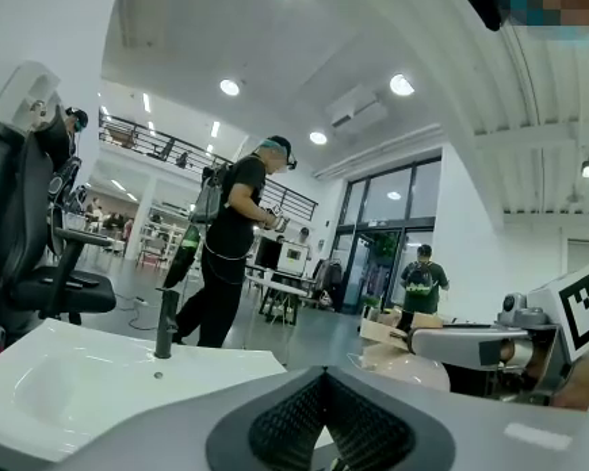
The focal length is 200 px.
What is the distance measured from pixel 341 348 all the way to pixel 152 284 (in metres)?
3.113

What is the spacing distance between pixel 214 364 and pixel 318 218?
677.6 cm

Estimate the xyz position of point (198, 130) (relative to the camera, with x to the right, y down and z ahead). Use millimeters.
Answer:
(-3370, -3718, 6764)

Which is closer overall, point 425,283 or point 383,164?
point 425,283

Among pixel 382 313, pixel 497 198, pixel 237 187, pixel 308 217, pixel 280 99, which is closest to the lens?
pixel 237 187

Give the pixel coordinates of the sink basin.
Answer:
(48, 390)

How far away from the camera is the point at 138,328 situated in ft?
4.657

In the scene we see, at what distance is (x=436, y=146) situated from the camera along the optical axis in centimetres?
399.6

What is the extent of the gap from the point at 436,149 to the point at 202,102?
6.596 m

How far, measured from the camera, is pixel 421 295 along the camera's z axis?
2.224 metres

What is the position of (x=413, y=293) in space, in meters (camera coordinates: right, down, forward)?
(1.507, 0.699, 2.248)

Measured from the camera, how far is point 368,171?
5.875m

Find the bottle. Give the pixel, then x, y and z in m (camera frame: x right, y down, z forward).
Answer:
[415,370], at (0.106, 0.117, 0.136)

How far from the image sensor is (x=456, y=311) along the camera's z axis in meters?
2.601

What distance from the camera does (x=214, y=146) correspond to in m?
7.495

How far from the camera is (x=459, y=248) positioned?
2.960m

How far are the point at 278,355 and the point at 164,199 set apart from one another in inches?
208.90

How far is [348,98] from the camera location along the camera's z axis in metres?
4.618

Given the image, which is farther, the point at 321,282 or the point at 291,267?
the point at 321,282
